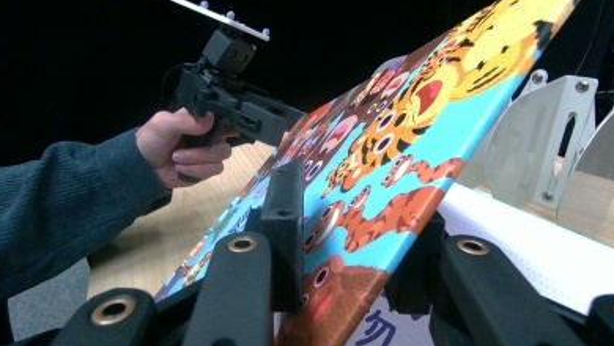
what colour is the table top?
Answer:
It's a light wood colour.
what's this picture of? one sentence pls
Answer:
A wrist or gripper camera view of black gripper jaws at a colourful board with cartoon animals on it, while a person's hand holds another black gripper device on the far side.
The point near <411, 147> closer than 4 cm to the lens?
Answer:
No
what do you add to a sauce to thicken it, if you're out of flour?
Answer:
Cornstarch mixed with cold water.
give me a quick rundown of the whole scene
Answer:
A flat, brightly printed item with cartoon animals, including a tiger, is tilted up between black gripper jaws in the foreground. On the left, a hand in a dark sleeve holds a black handheld device with small round markers on top. There's a wooden table below, pale metal-looking brackets on the right and a dark backdrop.
Give me the depth of the point at <232, 104>.
Answer:
The range from the camera to the point at <232, 104> is 26.9 cm.
how far between the point near <411, 147> and the point at <144, 266>
Answer:
A string stretched from the point near <411, 147> to the point at <144, 266> would measure 37.0 cm.
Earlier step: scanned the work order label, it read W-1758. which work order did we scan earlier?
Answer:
W-1758
